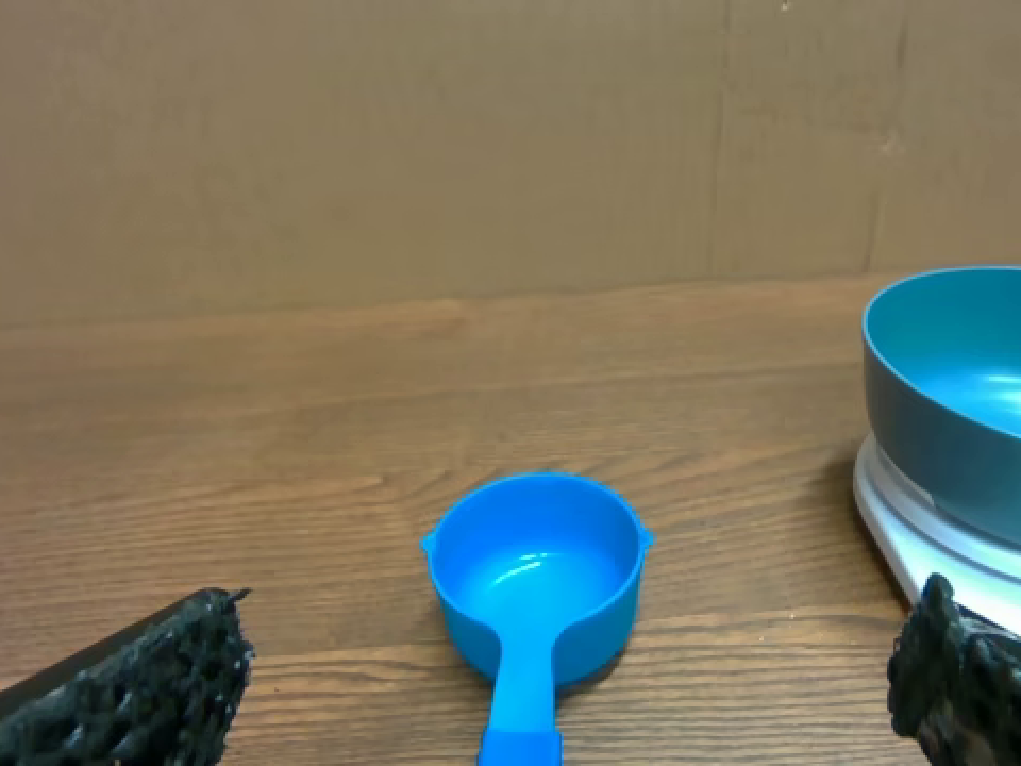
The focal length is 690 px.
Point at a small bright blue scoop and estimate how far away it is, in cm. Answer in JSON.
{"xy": [534, 550], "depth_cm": 32.0}
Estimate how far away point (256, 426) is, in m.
0.45
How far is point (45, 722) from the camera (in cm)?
6.3
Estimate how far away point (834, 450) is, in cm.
39.9
